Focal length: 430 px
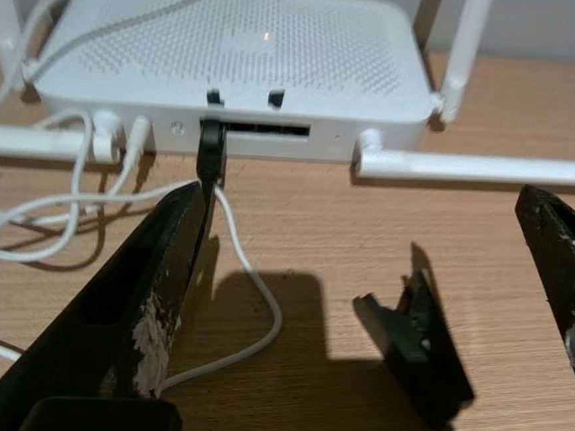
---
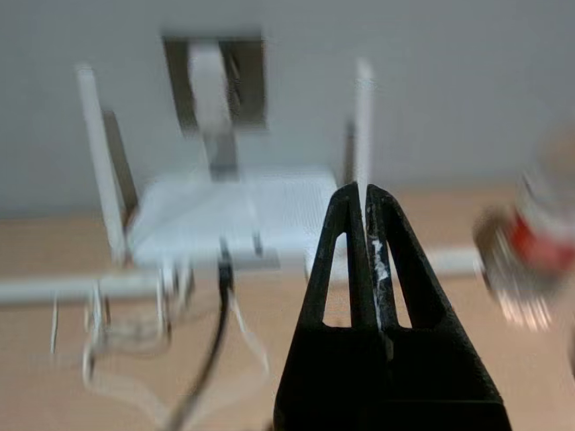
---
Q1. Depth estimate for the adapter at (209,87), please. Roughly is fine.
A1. 15 inches

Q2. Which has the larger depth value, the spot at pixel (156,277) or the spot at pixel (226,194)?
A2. The spot at pixel (226,194)

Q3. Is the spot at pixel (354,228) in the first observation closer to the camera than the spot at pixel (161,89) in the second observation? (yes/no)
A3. Yes

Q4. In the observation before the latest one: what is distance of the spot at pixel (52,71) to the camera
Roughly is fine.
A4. 9 inches

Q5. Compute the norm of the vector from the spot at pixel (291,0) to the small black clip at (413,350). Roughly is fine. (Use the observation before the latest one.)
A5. 9 inches

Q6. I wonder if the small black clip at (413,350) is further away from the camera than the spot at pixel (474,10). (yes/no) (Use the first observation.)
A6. No

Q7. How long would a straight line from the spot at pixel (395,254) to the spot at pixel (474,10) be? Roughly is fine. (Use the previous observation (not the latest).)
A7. 5 inches

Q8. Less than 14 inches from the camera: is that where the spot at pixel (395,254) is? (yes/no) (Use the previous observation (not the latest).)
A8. Yes

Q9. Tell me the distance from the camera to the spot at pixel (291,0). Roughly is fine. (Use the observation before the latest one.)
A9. 10 inches

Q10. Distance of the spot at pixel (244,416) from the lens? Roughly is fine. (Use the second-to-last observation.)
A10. 6 inches

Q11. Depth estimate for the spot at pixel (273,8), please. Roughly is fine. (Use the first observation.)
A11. 10 inches

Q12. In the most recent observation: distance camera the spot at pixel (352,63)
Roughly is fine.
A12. 18 inches

